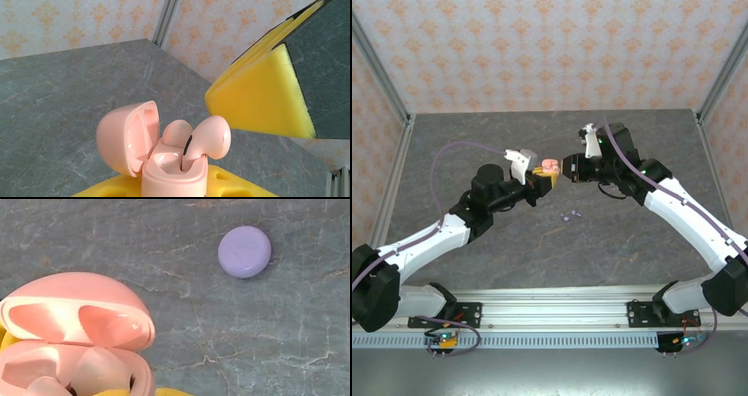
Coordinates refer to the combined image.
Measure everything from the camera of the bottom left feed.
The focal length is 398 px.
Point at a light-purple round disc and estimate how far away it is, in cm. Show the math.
Location: (245, 251)
Endpoints: (226, 270), (263, 233)
Span in pixels = sqrt((263 - 226)^2 + (270 - 233)^2) = 52 px
True span: about 4.8 cm
Distance = focal length * true span / span in pixels = 398 * 4.8 / 52 = 36.7 cm
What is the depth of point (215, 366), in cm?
36.2
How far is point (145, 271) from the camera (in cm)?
44.3
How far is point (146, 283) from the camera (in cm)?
43.7
